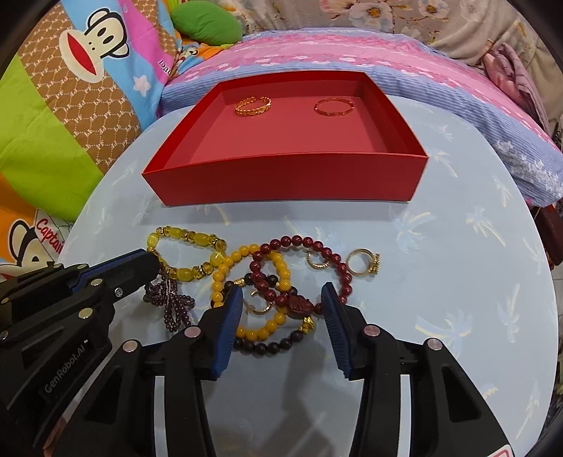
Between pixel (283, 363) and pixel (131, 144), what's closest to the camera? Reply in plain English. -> Pixel (283, 363) is closer to the camera.
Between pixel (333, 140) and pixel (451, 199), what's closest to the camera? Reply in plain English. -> Pixel (451, 199) is closer to the camera.
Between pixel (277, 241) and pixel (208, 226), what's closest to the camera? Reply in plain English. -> Pixel (277, 241) is closer to the camera.
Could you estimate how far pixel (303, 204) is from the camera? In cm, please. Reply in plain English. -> The depth is 18.2 cm.
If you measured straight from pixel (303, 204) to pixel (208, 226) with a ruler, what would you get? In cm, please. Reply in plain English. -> 8.4 cm or so.
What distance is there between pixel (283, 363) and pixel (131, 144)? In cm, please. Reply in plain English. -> ~45.0 cm
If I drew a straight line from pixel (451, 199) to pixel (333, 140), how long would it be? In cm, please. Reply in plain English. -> Around 14.4 cm.
